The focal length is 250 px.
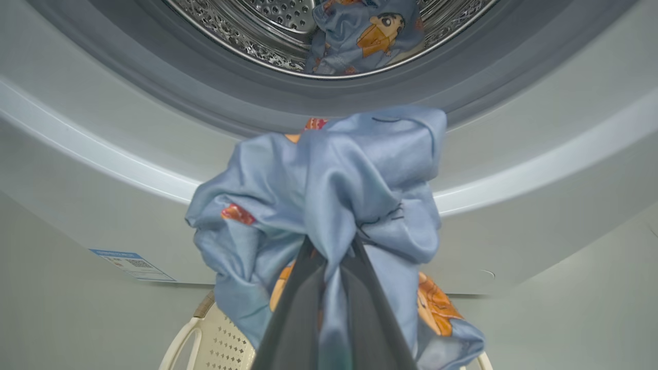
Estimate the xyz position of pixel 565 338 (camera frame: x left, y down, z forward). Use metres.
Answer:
(-0.429, 0.260, 0.438)

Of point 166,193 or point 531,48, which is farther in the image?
point 166,193

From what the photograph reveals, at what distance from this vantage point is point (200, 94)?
179 mm

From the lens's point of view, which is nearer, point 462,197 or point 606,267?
point 462,197

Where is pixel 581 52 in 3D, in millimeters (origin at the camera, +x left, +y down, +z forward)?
(-145, -83, 136)

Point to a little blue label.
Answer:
(130,263)

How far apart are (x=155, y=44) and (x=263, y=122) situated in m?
0.083

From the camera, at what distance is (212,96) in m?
0.182

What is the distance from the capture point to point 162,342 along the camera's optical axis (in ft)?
1.139

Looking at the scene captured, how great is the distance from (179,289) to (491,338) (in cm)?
51.2

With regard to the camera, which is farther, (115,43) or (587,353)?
(587,353)

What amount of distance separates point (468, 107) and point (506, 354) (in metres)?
0.445

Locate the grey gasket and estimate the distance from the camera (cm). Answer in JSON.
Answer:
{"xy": [206, 87], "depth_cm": 17.7}

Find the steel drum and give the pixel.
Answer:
(247, 31)

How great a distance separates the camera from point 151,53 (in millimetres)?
153

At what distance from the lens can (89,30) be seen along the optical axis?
0.127m

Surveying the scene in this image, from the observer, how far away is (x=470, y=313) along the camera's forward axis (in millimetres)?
433

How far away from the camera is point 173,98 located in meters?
0.174

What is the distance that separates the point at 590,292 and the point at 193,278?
0.756 meters

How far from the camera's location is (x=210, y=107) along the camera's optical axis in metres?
0.187
